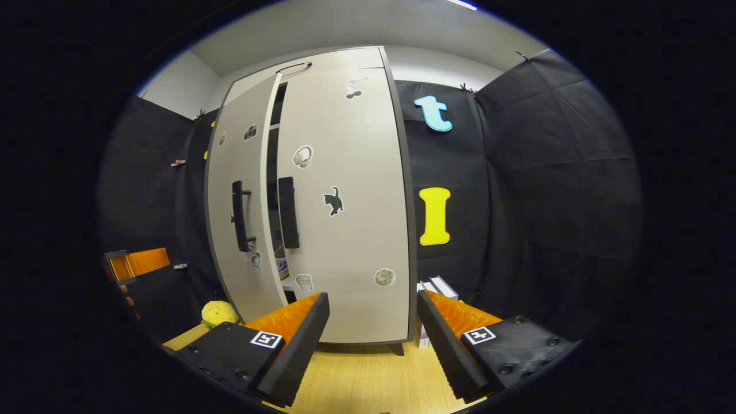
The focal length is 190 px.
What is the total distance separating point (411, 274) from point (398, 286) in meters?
0.041

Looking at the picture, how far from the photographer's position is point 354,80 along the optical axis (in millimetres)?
340

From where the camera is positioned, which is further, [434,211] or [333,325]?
[434,211]

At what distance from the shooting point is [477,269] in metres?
0.920

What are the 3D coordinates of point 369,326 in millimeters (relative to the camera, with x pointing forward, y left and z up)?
(359, -1, -309)

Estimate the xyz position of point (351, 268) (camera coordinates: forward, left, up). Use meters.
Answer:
(0.345, 0.034, -0.128)

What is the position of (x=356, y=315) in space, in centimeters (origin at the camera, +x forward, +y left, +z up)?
(35.2, 2.8, -26.4)

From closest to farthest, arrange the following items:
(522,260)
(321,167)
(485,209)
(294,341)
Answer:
(294,341)
(321,167)
(522,260)
(485,209)

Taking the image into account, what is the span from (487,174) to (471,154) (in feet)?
0.540

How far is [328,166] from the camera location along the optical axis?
334 mm

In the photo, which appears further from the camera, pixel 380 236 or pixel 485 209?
pixel 485 209

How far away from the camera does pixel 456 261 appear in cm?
90.3

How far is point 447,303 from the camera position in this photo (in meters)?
0.107

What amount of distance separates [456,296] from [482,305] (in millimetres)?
791

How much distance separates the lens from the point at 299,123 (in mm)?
337

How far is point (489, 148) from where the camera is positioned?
86.2 centimetres

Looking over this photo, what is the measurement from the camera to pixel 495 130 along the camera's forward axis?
2.524ft

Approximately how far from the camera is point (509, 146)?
0.699 meters

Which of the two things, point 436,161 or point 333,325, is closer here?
point 333,325

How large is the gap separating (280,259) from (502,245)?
1043 millimetres

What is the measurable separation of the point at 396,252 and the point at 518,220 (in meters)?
0.778

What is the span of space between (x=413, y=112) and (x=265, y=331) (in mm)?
1082

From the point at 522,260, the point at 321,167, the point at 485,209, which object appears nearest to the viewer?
the point at 321,167
